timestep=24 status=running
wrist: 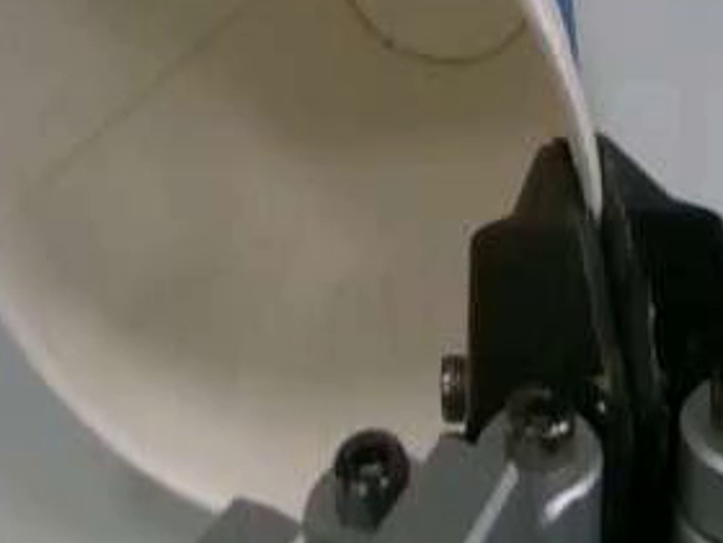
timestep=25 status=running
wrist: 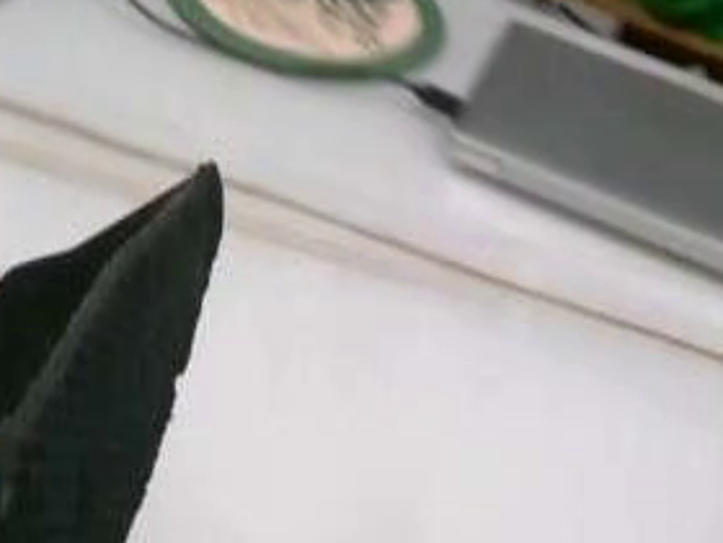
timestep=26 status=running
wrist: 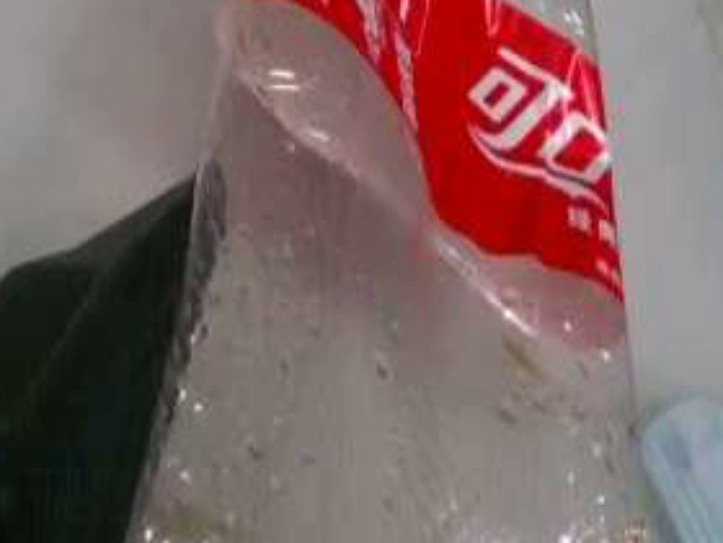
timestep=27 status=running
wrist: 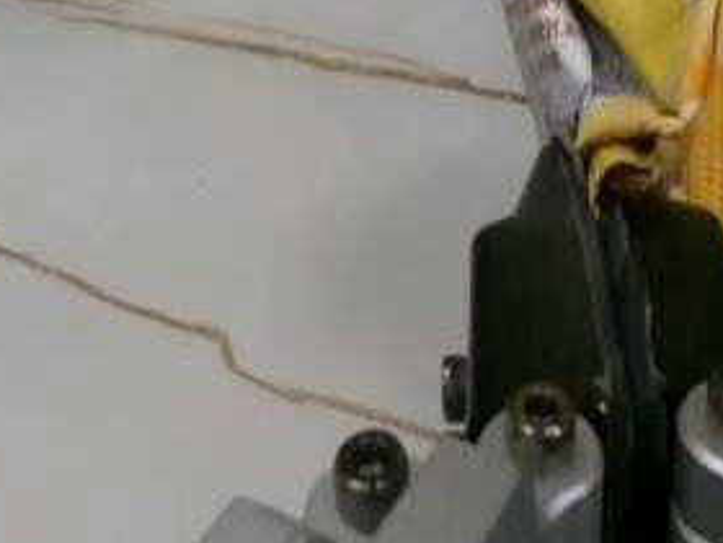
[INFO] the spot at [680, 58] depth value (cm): 11.6
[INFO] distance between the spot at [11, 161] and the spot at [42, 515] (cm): 9.4
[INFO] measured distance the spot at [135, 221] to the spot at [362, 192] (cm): 5.0
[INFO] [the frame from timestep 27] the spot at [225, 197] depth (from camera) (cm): 19.9
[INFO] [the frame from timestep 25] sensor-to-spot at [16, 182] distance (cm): 45.3
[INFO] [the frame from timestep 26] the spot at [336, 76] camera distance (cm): 12.4
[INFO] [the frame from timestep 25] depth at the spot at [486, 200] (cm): 50.7
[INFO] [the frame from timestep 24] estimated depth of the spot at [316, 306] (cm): 16.6
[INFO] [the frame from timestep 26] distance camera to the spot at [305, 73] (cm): 12.2
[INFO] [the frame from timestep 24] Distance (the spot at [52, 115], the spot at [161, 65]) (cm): 2.2
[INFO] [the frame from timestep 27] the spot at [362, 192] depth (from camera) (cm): 19.5
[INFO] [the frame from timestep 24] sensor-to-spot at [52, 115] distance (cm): 13.8
